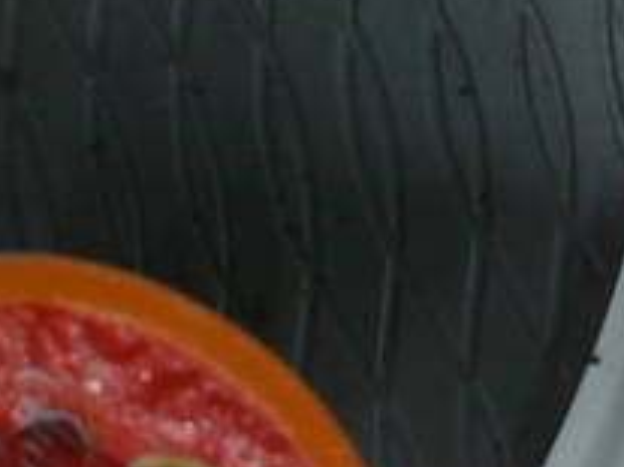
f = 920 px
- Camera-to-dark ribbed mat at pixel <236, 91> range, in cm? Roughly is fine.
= 11
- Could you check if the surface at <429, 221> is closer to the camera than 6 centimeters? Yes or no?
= No.
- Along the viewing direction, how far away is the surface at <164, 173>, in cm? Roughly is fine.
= 11
